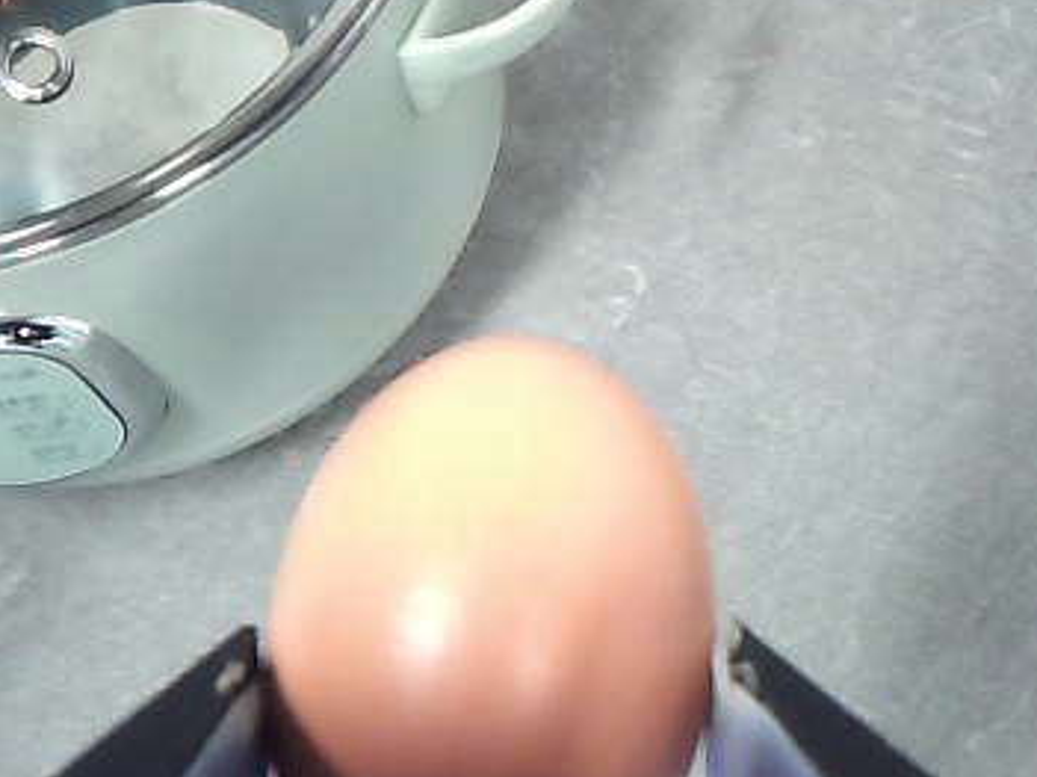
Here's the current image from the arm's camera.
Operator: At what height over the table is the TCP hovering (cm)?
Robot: approx. 23.3 cm
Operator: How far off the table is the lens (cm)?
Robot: approx. 36.5 cm
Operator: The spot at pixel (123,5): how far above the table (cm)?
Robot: approx. 2.8 cm
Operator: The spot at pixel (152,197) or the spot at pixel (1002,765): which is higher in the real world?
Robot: the spot at pixel (152,197)
